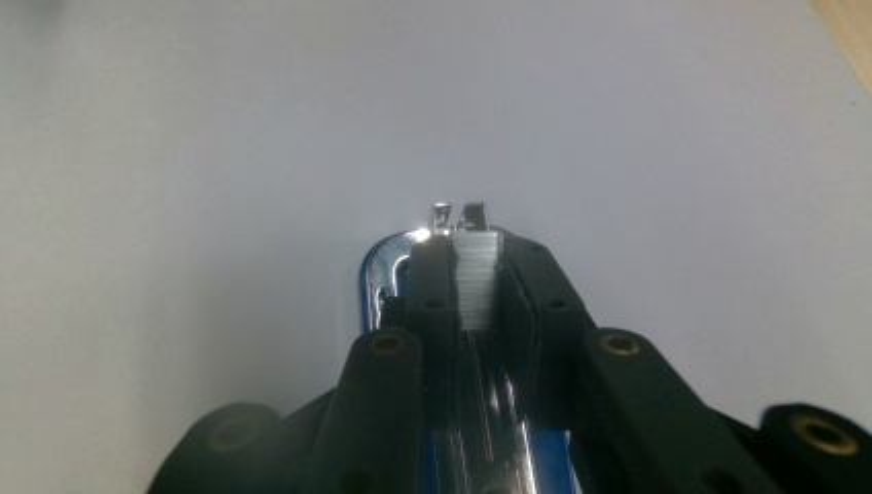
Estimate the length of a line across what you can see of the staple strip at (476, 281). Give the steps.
True size ≈ 2.1 cm
Edge pixels: (476, 231), (476, 330)
Size in pixels = 330 - 231 = 99 px
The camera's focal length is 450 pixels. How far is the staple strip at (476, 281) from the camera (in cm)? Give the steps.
Distance = focal length · true size / size in pixels = 450 · 2.1 / 99 = 9.5 cm
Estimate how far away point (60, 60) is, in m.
0.18
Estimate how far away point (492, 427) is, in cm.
9.2
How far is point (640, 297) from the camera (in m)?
0.16
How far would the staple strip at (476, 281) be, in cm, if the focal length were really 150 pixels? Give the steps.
Distance = focal length · true size / size in pixels = 150 · 2.1 / 99 = 3.2 cm
